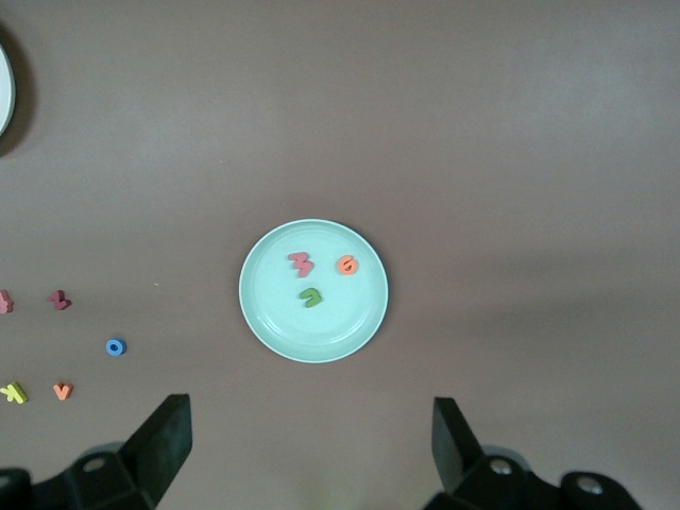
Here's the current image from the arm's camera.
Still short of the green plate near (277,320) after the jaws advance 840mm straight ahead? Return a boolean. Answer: false
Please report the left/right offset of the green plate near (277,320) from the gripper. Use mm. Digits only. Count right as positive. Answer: -76
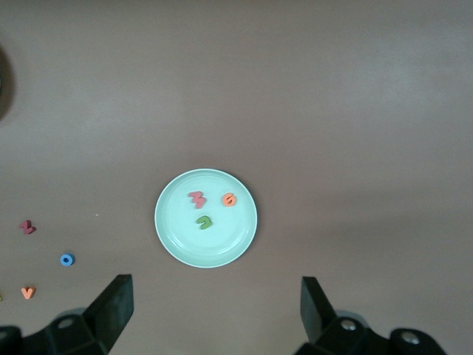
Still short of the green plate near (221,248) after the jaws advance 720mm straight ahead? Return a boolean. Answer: false
